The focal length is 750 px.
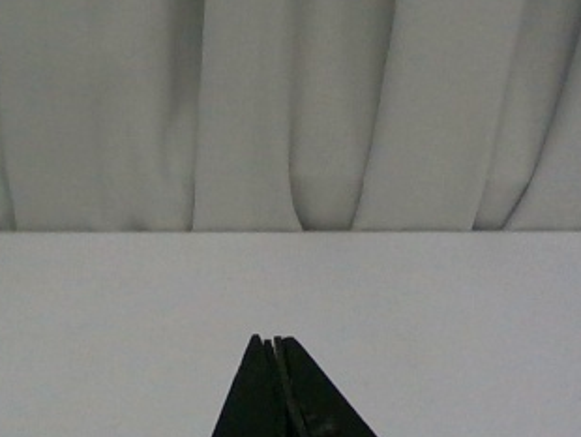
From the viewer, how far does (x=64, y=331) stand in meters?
0.46

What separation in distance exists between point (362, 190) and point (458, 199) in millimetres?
70

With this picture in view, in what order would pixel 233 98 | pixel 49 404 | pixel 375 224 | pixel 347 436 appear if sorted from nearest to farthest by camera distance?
1. pixel 347 436
2. pixel 49 404
3. pixel 233 98
4. pixel 375 224

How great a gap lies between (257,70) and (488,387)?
0.23 metres

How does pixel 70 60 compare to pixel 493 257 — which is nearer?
pixel 70 60

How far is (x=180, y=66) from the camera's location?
1.570ft

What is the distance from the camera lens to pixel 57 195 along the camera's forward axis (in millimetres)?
524

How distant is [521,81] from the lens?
1.699 feet

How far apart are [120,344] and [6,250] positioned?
0.449ft

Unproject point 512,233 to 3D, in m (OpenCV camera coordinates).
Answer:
(0.163, 0.010, 0.587)

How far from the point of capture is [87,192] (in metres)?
0.53

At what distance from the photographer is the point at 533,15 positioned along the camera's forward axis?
1.609 feet

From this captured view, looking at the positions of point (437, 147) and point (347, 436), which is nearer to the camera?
point (347, 436)

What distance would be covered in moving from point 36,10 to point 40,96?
62 mm

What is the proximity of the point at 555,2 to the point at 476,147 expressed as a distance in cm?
10.4

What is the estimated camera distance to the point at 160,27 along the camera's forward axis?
45.2 centimetres

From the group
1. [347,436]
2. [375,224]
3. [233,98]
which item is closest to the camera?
[347,436]

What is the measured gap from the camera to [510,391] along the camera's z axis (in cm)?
45.3

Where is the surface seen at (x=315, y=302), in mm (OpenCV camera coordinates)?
(15, 55, 502)

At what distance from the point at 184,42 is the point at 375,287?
0.21 metres

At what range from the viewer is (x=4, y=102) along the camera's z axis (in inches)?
18.36

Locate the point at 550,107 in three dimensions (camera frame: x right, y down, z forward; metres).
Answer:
(0.175, -0.076, 0.535)

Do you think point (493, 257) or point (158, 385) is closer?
point (158, 385)
